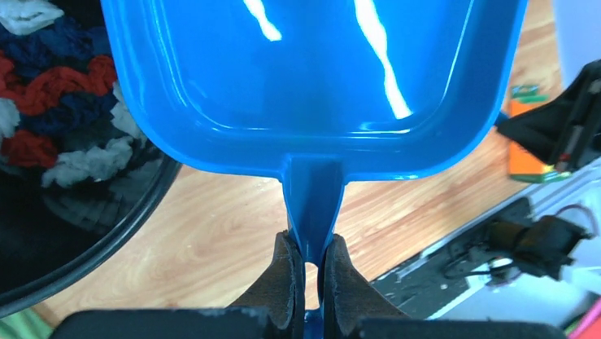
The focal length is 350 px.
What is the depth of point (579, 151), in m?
0.319
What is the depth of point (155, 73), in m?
0.118
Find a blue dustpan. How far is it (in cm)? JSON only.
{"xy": [320, 94], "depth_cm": 12.5}
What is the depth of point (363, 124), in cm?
12.9
